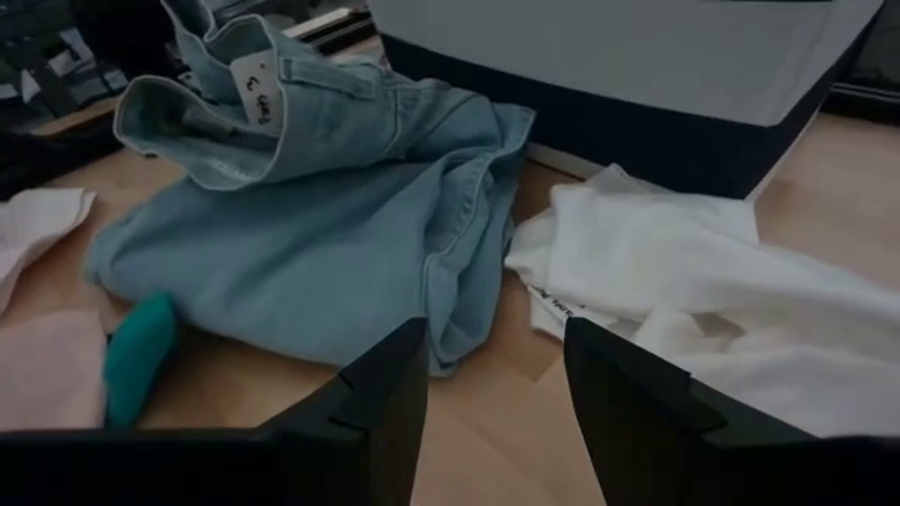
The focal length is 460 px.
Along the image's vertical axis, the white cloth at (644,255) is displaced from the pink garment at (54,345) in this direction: up.
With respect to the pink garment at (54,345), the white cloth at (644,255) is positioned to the right in the frame.
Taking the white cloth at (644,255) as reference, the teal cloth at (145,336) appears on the left side in the photo.
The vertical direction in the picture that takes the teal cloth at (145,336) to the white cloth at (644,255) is up.
